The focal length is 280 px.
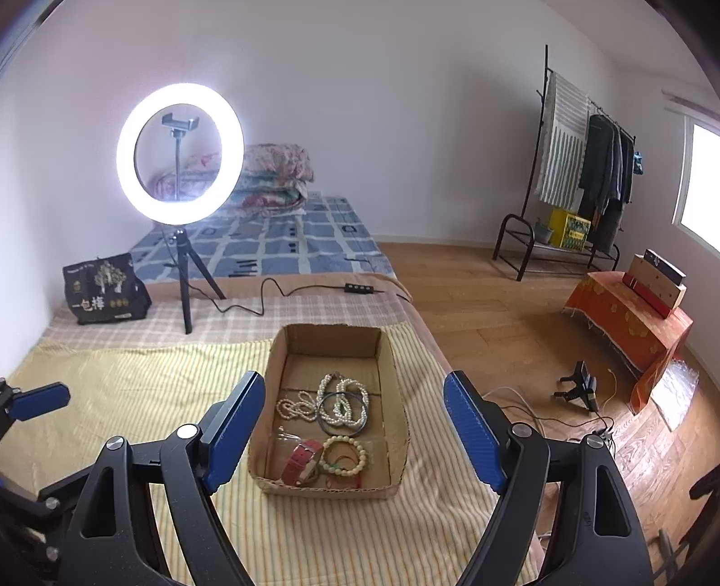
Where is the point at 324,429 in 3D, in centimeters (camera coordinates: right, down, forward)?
(-4.7, 18.4, 34.1)

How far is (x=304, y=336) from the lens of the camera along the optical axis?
17.61 inches

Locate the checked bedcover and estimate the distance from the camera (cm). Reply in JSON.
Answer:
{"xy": [270, 319], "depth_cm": 54.6}

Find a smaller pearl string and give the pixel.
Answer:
(294,409)

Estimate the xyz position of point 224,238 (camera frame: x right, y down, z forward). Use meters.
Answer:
(-0.505, -0.206, 0.939)

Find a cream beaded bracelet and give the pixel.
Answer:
(346, 457)

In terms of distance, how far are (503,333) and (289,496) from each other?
3.751ft

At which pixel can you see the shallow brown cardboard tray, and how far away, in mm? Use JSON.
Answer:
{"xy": [395, 407], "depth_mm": 341}

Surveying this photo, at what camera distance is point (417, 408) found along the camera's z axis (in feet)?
1.278

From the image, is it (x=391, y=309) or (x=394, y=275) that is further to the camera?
(x=394, y=275)

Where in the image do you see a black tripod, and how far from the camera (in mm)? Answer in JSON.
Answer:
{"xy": [183, 289], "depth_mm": 477}

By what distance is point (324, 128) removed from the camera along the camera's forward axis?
4.740 feet

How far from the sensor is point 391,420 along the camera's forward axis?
34.2 cm

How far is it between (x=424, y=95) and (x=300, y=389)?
5.868 ft

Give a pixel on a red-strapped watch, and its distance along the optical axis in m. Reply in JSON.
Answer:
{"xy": [304, 460], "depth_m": 0.249}

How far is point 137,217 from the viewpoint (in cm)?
89.3

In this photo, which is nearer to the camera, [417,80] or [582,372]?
[582,372]

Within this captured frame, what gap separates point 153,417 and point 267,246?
27.51 inches

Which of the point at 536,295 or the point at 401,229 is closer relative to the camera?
the point at 536,295

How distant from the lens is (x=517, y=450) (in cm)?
6.5

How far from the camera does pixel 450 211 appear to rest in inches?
73.78

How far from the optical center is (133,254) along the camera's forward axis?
2.654ft

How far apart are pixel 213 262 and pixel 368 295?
1.628 feet
